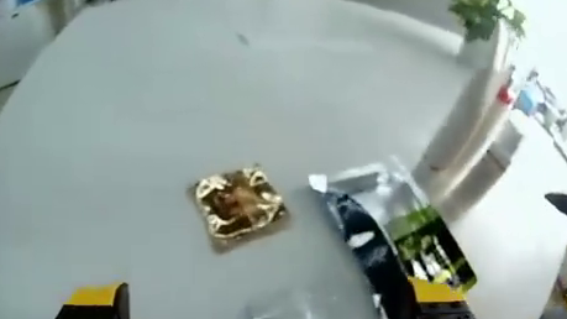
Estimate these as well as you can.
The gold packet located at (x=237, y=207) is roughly 63 millimeters across.
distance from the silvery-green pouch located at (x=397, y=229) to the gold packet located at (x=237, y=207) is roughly 136 millimeters
